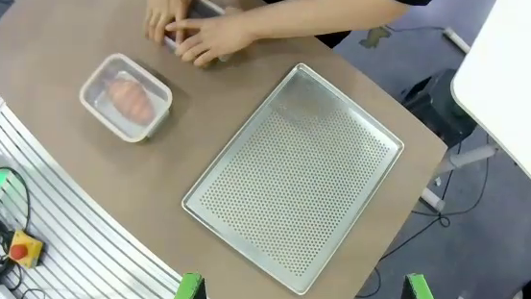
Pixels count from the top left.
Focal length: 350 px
20 cm: is the perforated metal tray wider than that?
Answer:
yes
What distance is the bread from the camera at? Answer in a sentence.
Answer:
The bread appears at a camera distance of 64.7 cm.
